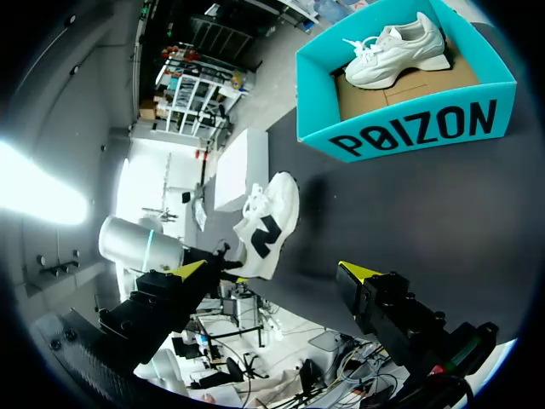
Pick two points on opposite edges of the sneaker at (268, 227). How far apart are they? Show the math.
Physical size ~ 12.1 cm
Endpoints: (243, 216), (287, 236)
Apparent size = sqrt((287 - 243)**2 + (236 - 216)**2) = 48 px
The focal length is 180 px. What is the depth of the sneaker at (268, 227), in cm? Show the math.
Depth = focal length * physical size / apparent size = 180 * 12.1 / 48 = 45.4 cm
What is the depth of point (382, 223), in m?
0.316
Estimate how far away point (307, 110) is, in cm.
34.7
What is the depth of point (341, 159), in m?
0.380
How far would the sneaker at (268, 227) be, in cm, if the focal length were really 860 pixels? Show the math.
Depth = focal length * physical size / apparent size = 860 * 12.1 / 48 = 216.8 cm
